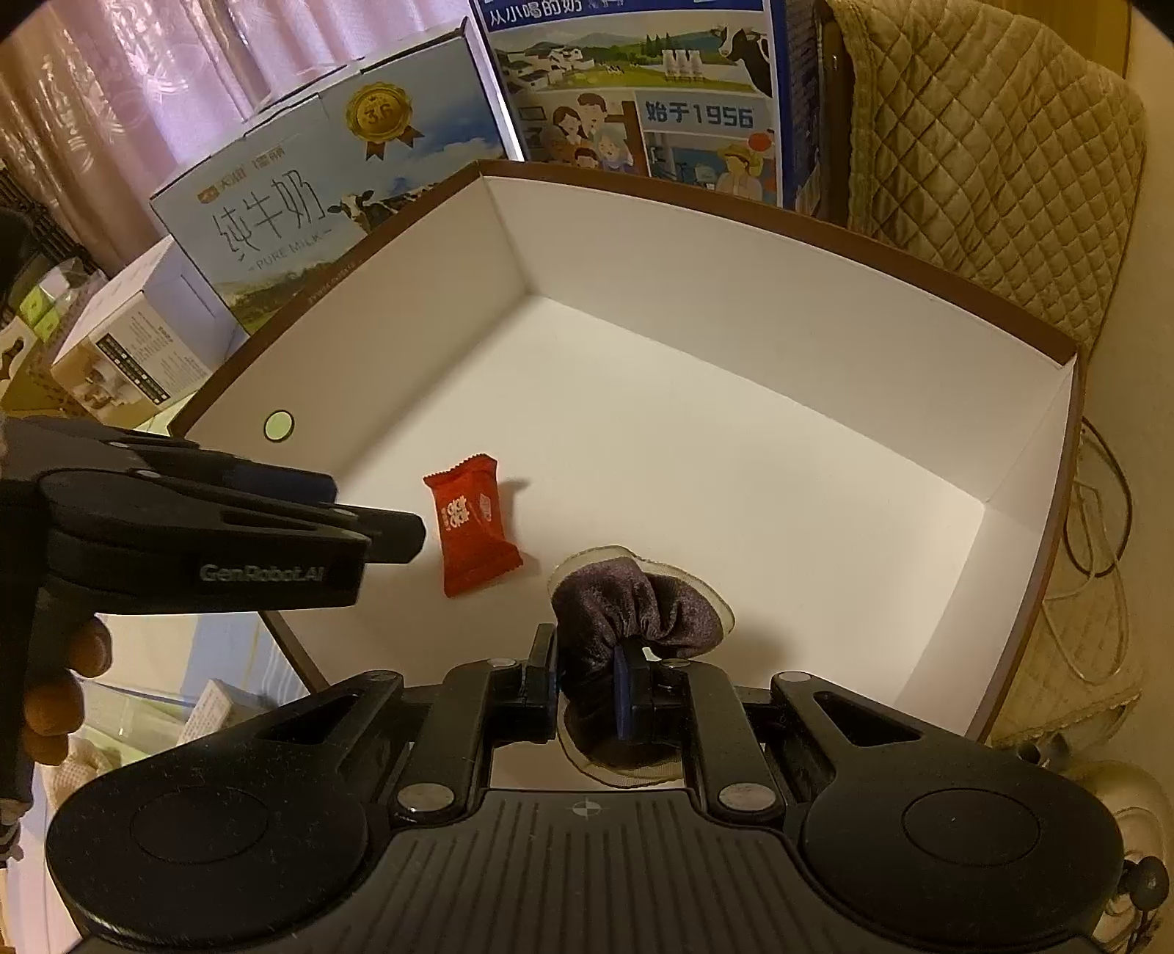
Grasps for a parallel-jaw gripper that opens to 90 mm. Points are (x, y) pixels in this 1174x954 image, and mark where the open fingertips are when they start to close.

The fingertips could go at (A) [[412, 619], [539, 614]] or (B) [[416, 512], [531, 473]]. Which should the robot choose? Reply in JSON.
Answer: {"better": "B", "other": "misses"}

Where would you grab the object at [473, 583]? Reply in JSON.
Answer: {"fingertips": [[429, 543], [523, 516]]}

